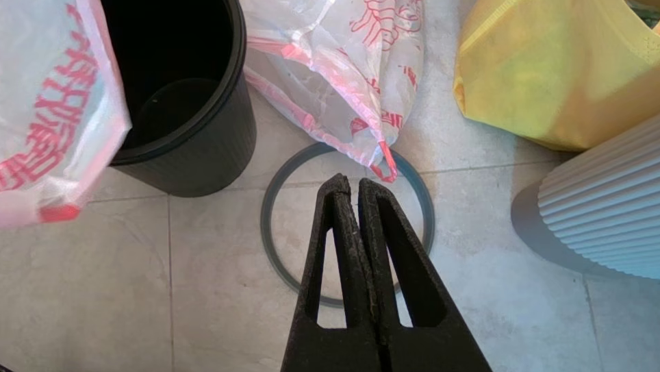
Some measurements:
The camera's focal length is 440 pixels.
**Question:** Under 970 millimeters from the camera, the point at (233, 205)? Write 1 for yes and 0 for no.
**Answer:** 1

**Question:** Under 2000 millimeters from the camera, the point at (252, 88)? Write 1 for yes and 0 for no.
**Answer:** 1

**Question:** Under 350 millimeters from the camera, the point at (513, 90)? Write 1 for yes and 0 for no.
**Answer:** 0

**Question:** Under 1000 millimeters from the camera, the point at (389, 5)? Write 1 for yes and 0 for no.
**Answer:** 1

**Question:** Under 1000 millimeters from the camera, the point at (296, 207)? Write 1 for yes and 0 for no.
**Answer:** 1

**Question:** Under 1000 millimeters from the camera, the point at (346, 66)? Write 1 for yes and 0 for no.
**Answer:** 1

